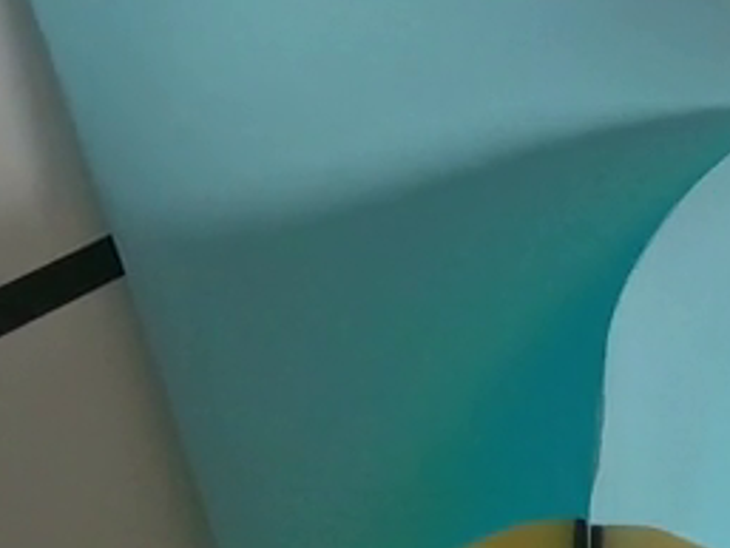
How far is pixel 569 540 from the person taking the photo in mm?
87

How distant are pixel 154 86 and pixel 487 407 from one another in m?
0.052

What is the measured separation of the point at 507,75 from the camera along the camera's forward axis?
0.137m

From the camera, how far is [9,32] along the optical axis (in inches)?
4.28

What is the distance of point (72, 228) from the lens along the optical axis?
0.364 feet

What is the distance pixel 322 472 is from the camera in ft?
0.400

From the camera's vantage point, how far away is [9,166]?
0.355 feet

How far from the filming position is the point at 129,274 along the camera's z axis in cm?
11.3

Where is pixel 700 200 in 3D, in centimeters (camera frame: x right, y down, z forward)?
(4.7, -1.0, 15.2)

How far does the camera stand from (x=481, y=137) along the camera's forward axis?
134 mm

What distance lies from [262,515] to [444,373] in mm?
26

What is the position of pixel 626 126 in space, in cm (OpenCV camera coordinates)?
(3.5, -2.0, 14.6)

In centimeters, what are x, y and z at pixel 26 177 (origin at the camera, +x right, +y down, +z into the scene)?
(-3.0, -0.9, 10.9)

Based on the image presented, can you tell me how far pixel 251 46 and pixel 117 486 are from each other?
4.5 cm

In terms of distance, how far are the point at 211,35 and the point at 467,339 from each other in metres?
0.044

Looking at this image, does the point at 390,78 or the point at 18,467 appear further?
the point at 390,78

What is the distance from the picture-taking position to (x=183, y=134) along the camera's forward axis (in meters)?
0.116

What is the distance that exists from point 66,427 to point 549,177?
6.3cm
